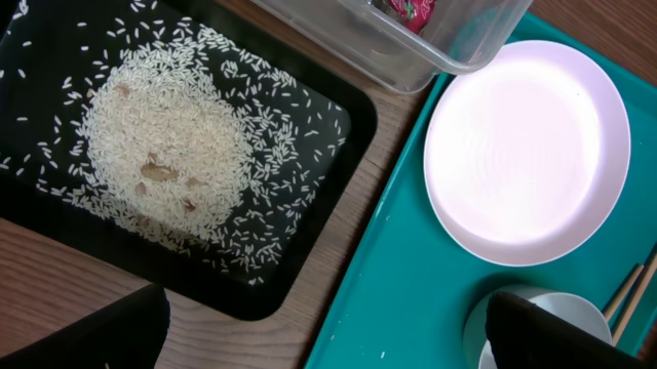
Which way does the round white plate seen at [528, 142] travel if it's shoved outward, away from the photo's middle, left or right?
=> Right
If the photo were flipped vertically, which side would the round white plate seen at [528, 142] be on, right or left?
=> Right
